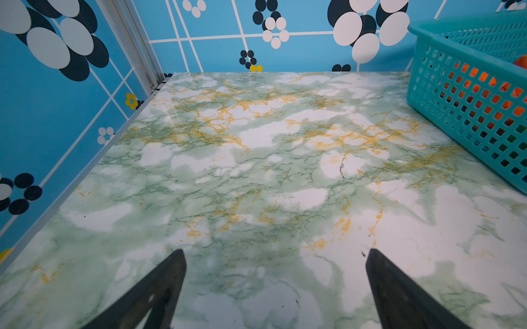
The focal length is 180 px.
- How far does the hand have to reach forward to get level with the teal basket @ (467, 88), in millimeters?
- Close to 166mm.
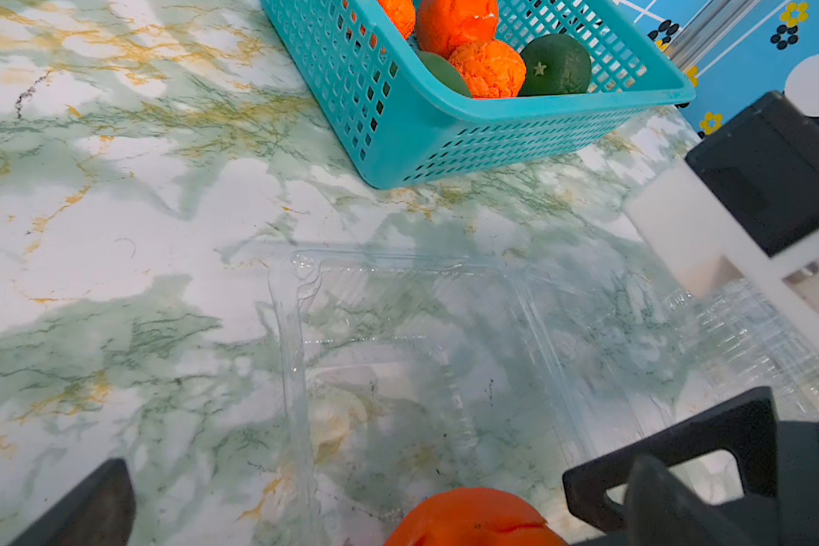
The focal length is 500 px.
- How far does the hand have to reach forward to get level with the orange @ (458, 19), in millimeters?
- Close to 393mm.
